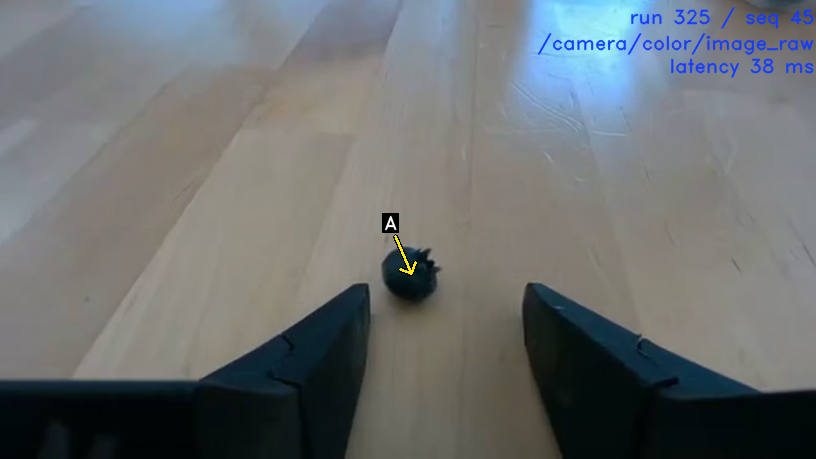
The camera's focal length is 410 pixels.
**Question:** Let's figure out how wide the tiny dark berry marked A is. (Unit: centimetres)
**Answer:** 1.5

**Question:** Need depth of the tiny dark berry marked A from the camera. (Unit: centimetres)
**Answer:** 10.8

